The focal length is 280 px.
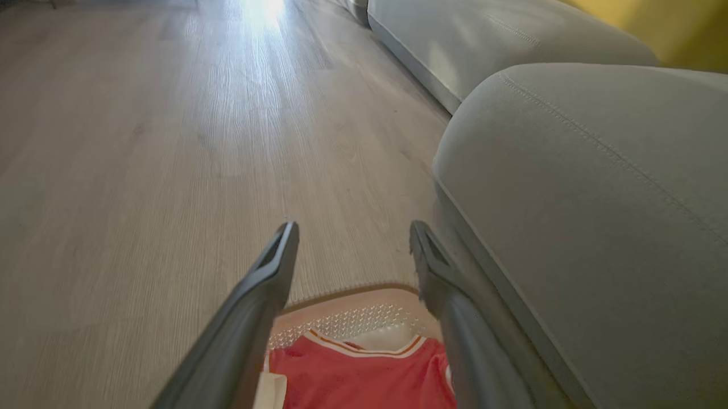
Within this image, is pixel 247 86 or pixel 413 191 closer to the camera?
pixel 413 191

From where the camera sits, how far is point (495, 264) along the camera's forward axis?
452 mm

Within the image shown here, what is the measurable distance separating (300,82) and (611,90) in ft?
2.99

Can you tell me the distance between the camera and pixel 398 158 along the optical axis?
0.78 meters

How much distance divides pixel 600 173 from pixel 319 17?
1.74 meters

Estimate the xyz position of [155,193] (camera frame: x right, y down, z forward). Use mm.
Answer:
(-443, -6, 590)

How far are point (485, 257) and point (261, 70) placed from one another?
1020 mm

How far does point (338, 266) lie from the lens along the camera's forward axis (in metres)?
0.52

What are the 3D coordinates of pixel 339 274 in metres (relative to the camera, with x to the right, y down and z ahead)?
(-0.041, 0.144, 0.514)

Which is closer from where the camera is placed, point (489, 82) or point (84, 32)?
point (489, 82)

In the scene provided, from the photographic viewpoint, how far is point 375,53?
132.3cm

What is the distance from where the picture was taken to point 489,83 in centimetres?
44.9

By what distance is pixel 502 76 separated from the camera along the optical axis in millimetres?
435

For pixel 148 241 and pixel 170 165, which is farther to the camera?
pixel 170 165

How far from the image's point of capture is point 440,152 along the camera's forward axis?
0.55 metres

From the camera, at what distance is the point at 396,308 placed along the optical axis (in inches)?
14.79

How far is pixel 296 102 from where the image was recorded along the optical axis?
920mm

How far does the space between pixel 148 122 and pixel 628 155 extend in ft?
3.31

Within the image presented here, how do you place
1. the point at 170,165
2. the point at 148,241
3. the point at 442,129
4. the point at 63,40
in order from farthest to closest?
the point at 63,40, the point at 442,129, the point at 170,165, the point at 148,241

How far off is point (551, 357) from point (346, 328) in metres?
0.29

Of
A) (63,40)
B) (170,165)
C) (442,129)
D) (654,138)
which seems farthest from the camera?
(63,40)

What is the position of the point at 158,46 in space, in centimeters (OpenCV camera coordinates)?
(-83.0, -61.6, 110.4)

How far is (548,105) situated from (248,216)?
1.826 ft
